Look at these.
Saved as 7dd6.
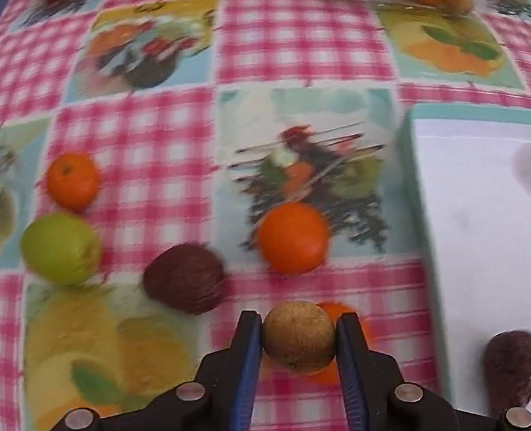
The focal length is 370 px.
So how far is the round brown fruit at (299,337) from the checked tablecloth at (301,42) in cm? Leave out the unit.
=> 21.7
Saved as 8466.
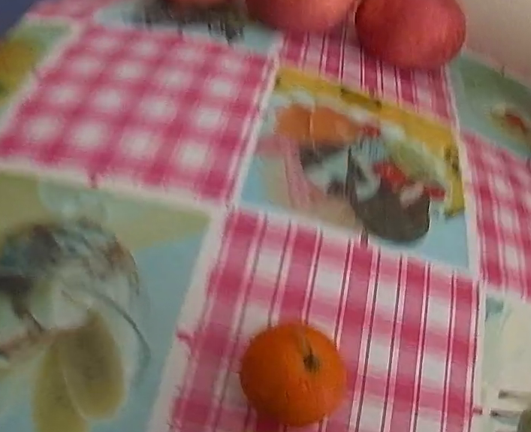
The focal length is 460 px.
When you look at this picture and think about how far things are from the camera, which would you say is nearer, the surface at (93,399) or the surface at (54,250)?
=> surface at (93,399)
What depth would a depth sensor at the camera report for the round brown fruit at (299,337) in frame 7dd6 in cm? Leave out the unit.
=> 10.9
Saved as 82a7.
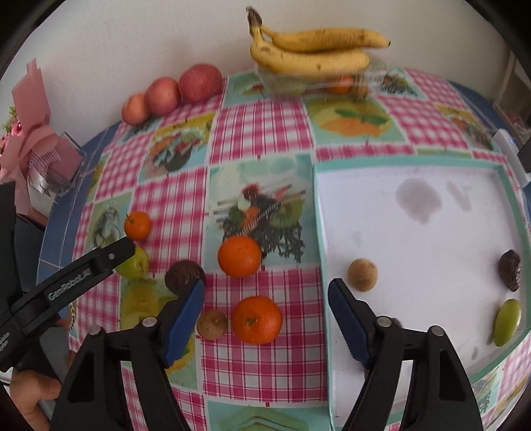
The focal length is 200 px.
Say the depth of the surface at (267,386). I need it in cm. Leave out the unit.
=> 13.6
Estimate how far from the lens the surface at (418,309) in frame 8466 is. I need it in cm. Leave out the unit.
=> 19.0
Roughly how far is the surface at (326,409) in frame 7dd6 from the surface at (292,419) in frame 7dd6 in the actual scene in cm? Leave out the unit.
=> 1.8
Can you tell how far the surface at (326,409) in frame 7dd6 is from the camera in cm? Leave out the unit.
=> 16.4
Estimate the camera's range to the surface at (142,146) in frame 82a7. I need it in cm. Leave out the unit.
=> 28.0
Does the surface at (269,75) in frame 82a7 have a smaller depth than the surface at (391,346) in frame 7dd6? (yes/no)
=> no
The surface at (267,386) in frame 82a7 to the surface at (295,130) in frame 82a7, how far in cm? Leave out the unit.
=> 26.5
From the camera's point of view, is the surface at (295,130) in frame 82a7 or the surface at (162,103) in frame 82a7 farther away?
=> surface at (162,103) in frame 82a7
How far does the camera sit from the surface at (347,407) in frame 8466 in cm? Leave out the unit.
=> 16.1
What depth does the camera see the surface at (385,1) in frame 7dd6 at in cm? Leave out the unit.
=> 27.8
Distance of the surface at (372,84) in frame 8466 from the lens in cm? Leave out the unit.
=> 28.8
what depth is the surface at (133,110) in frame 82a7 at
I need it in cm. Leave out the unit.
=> 28.9
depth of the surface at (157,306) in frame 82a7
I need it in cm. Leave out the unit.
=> 18.2
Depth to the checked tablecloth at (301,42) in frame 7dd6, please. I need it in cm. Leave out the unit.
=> 25.0
